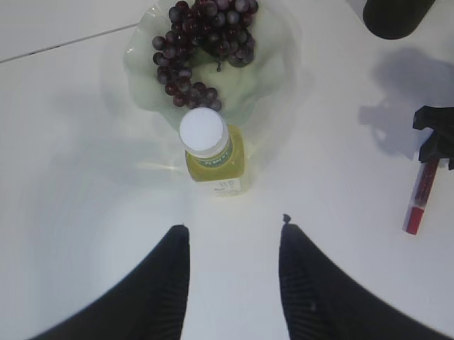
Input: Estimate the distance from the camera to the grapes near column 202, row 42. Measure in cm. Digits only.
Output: 47.2
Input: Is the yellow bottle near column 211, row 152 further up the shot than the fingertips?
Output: Yes
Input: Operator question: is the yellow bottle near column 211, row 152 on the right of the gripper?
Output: No
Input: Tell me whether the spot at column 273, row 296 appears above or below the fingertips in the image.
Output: Below
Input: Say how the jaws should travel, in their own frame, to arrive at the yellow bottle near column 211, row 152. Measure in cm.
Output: 1.7 to the left; 2.8 down; 17.4 forward
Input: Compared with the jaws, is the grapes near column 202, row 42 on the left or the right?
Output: left
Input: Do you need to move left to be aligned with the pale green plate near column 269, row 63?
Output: No
